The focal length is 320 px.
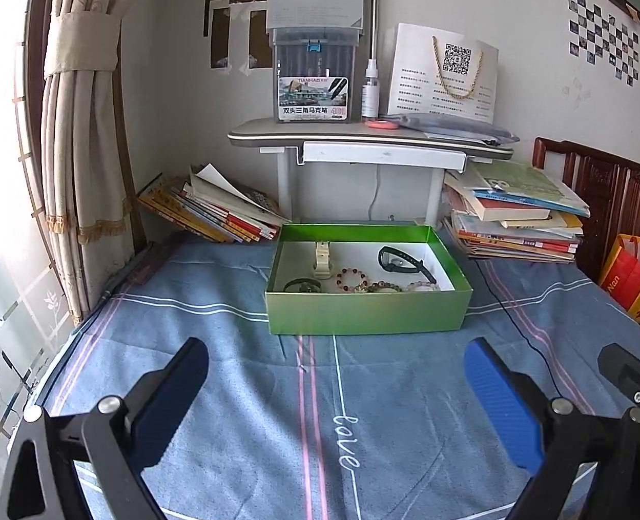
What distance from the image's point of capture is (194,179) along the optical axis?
1.773 ft

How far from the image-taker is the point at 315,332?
0.42 m

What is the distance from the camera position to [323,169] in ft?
2.38

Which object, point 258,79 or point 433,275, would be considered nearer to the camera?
point 433,275

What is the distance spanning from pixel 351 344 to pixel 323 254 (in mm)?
158

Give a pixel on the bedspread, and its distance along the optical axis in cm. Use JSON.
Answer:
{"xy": [243, 427], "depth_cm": 29.9}

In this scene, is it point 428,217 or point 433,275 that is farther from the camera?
point 428,217

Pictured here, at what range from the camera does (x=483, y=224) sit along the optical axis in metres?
0.55

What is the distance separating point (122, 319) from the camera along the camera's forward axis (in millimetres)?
429

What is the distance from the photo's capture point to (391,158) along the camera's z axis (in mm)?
429

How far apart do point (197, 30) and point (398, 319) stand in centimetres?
72.5

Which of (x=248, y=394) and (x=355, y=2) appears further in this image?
(x=355, y=2)

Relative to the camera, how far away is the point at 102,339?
1.270ft

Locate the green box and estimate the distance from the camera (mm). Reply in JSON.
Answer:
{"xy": [368, 312], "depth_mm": 402}

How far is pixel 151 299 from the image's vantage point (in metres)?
0.48

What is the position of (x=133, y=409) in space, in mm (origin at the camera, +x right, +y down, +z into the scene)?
(-50, 40, 67)

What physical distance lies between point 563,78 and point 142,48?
42.57 inches

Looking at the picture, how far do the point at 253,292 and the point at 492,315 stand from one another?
0.39m

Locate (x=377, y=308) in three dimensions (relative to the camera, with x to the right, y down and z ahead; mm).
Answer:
(74, 62, 397)
